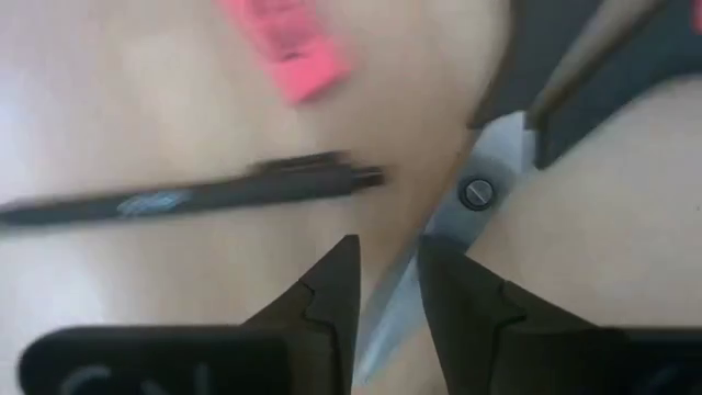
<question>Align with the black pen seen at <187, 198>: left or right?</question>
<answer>Left.</answer>
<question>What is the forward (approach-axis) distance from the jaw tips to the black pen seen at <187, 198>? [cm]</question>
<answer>About 1.0 centimeters.</answer>
